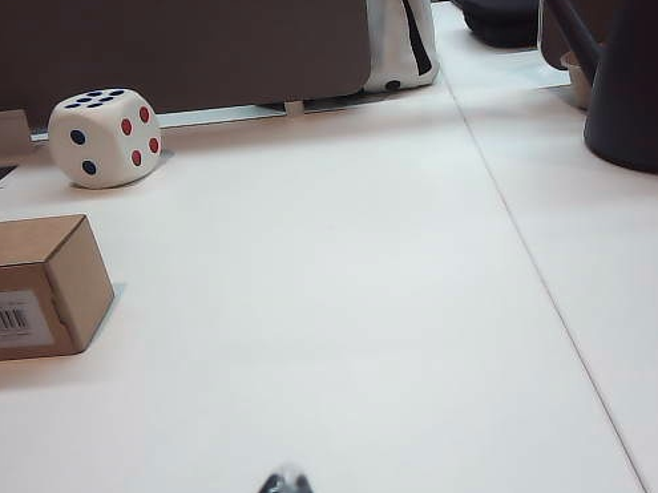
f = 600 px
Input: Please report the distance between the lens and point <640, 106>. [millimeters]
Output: 493mm
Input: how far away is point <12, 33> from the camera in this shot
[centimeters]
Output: 70.4cm
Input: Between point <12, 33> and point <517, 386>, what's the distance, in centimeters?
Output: 68.3cm
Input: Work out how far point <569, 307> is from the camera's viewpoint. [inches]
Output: 14.3in
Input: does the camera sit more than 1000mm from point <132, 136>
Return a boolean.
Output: false
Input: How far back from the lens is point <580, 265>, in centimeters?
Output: 40.0cm
